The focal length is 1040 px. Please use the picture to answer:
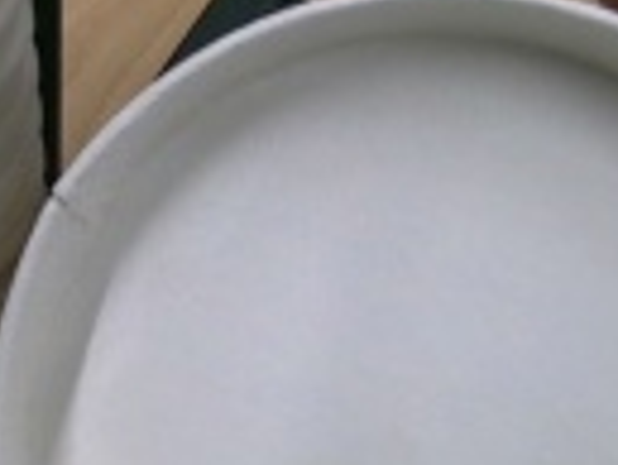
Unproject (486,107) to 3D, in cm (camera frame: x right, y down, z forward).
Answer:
(1.2, -0.9, 7.5)

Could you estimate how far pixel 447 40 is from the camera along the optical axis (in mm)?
74

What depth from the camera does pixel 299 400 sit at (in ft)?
0.246

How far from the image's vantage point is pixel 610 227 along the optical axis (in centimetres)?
7.5

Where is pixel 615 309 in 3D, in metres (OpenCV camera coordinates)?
(0.022, 0.006, 0.074)

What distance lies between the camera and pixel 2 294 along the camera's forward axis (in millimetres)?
232

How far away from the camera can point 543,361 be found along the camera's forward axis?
7.4 cm

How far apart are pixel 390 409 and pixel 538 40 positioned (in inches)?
1.09

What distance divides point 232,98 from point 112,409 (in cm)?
2.4

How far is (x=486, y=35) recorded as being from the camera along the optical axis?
2.90 inches

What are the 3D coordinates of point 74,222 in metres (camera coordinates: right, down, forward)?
(-0.016, -0.001, 0.074)

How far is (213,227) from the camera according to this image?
7.7 centimetres

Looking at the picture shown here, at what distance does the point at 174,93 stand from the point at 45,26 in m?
0.167

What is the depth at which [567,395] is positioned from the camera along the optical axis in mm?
74

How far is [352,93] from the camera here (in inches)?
2.97

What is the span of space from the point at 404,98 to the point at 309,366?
20mm
